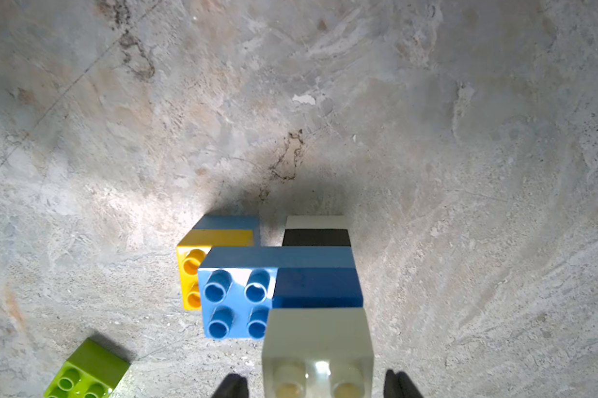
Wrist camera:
is the gripper right of the lime-green brick at (83, 385)
Yes or no? yes
please estimate depth for the lime-green brick at (83, 385)
Measure in mm. Number only. 200
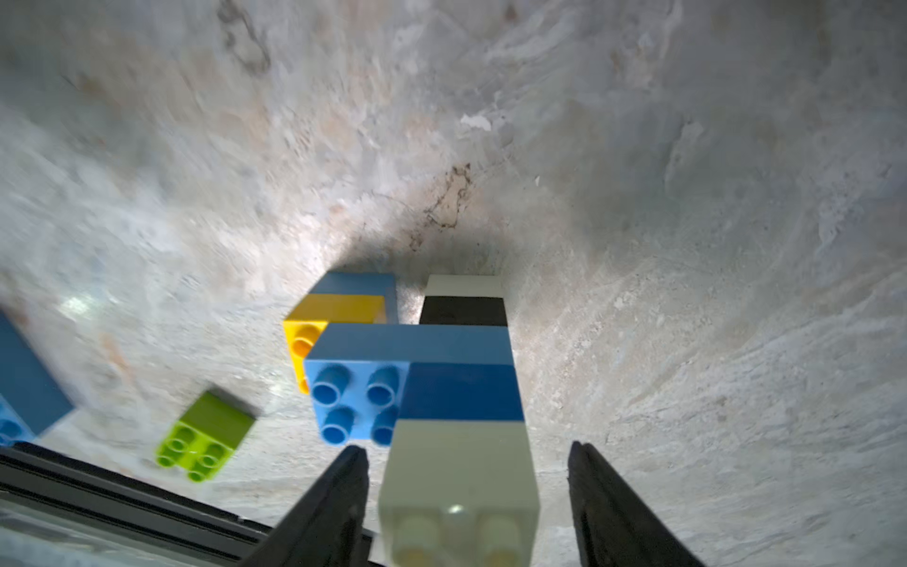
is the gripper right of the lime-green brick at (206, 435)
Yes or no? yes
please estimate depth for the long blue brick at (467, 392)
Measure in mm. Number only. 87
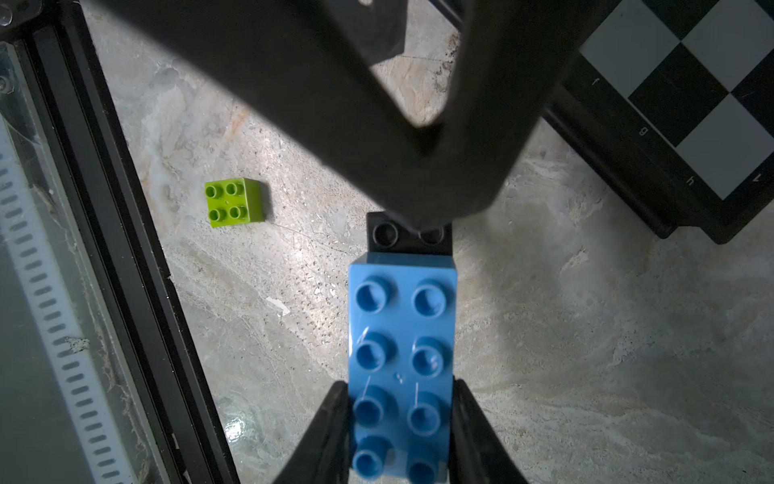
is the gripper right of the lime-green brick at (232, 195)
Yes or no? yes
please estimate depth for the lime-green brick at (232, 195)
Measure in mm. Number only. 208
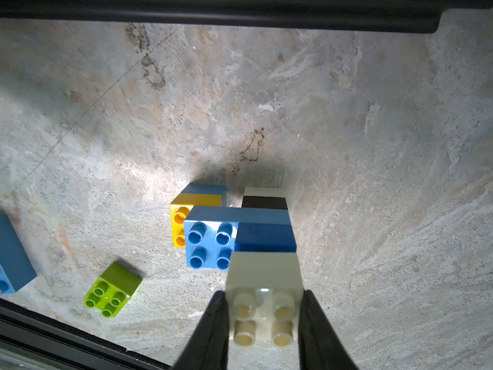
is the gripper right of the lime-green brick at (112, 290)
Yes or no? yes
please estimate depth for the lime-green brick at (112, 290)
Measure in mm. Number only. 191
